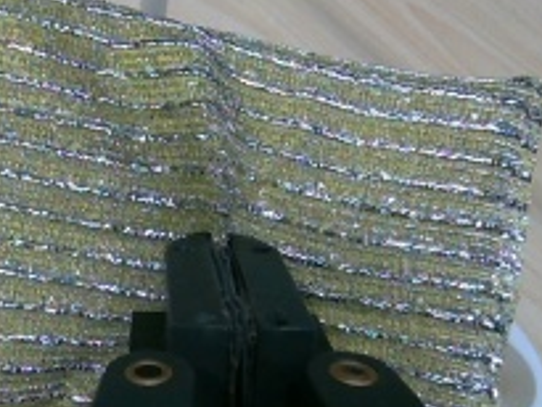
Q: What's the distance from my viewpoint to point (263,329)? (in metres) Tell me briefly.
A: Approximately 0.08 m.
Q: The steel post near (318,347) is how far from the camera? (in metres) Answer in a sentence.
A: I can't find the steel post in this picture.
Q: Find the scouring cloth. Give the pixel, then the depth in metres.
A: (133,157), 0.12 m
